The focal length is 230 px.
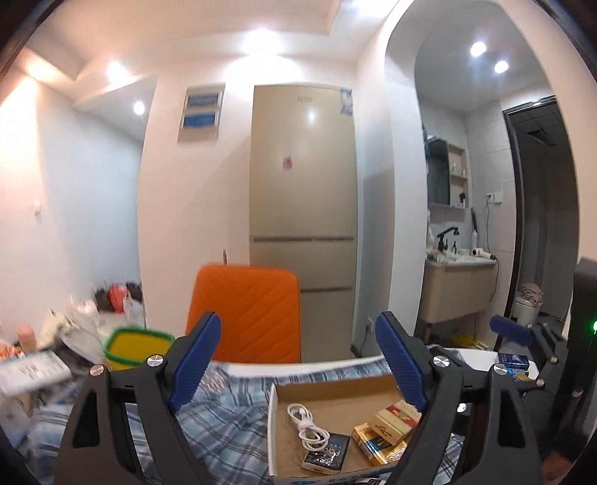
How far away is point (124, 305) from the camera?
73.69 inches

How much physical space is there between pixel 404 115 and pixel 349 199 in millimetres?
722

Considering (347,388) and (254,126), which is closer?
(347,388)

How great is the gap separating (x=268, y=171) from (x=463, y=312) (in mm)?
1655

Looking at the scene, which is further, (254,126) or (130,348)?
(254,126)

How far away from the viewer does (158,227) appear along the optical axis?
145.7 centimetres

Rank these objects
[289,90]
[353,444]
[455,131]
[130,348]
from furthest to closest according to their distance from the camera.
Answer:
1. [455,131]
2. [289,90]
3. [130,348]
4. [353,444]

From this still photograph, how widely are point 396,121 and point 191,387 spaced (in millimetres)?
1493

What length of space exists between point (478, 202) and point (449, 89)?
1.12m

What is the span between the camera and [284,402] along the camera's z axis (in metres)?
0.33

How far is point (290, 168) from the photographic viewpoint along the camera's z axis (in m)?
1.02

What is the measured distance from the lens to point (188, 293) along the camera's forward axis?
154.9 centimetres

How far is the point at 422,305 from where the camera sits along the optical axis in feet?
4.55

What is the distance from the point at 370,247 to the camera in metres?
1.53

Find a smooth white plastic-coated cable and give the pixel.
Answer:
(306, 429)

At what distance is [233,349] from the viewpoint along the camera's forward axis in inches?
25.18

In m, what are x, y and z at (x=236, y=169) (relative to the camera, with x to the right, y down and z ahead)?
(-0.430, -0.567, 1.480)

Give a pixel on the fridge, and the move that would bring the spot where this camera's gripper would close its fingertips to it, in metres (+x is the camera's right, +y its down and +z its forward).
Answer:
(304, 187), offset (0.029, -0.336, 0.909)

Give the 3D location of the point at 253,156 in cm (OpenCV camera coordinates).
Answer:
(-21.0, -44.3, 99.4)
